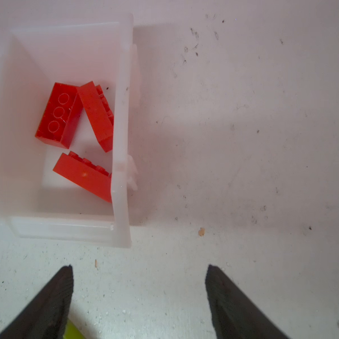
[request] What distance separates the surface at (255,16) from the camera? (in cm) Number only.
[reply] 26
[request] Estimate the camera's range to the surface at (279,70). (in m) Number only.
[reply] 0.24
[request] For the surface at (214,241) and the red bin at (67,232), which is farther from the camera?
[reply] surface at (214,241)
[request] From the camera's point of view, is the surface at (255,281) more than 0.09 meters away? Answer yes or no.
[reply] Yes
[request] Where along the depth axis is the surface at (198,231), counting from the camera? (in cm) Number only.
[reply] 20
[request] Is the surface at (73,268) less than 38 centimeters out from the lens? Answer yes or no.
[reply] Yes
